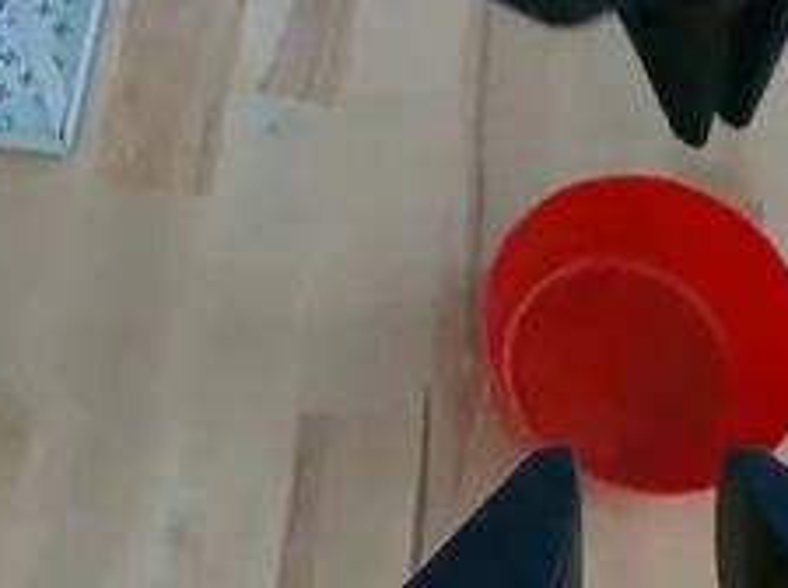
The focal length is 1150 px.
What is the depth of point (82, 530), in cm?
37.4
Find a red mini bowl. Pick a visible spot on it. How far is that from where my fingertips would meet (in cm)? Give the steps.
Where the fingertips would meet: pixel (674, 512), depth: about 10.9 cm
Red mini bowl: pixel (646, 302), depth: about 45.0 cm
Ahead = object depth - fingertip depth = 45.0 - 10.9 = 34.1 cm
Right of the fingertips: about 2.2 cm
Down from the fingertips: about -2.4 cm
Total distance = sqrt(ahead^2 + right^2 + down^2) = sqrt(34.1^2 + 2.2^2 + (-2.4)^2) = 34.3 cm
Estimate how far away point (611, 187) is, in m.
0.422
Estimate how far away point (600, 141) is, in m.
0.475
